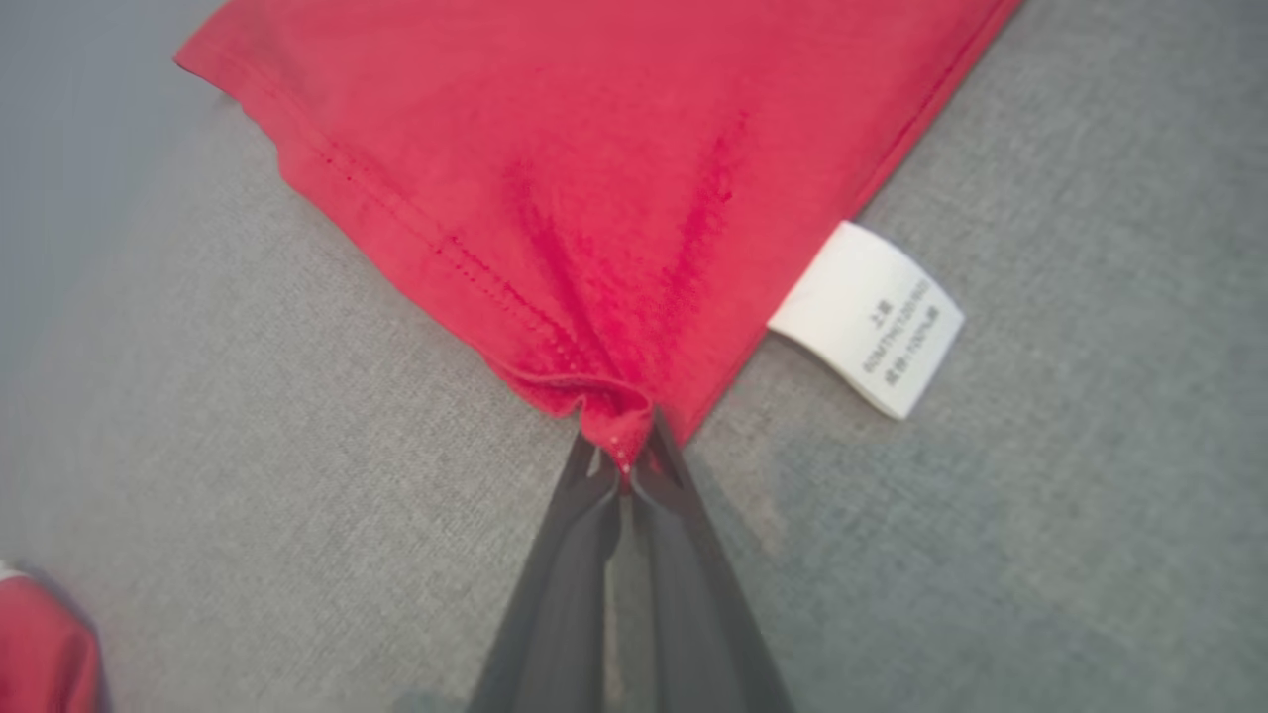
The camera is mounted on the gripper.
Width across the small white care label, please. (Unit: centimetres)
3.0
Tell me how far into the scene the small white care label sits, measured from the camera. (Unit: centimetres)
8.9
